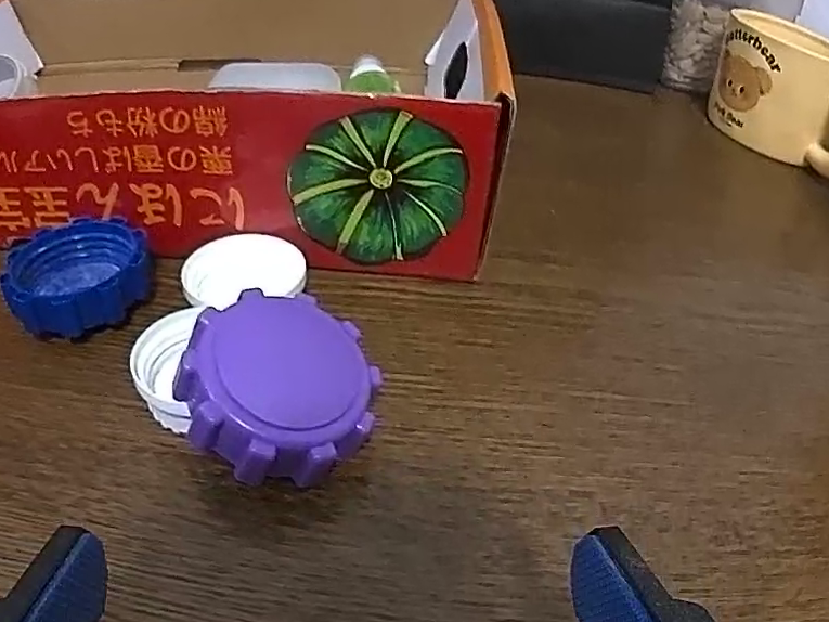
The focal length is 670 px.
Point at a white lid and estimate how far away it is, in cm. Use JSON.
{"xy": [232, 264], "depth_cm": 21.6}
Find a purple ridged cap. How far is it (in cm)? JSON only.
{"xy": [274, 377], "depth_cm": 16.2}
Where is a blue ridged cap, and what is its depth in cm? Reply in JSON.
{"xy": [88, 255], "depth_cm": 22.7}
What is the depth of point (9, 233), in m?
0.243
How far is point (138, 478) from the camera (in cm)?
17.1
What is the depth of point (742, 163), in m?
0.326
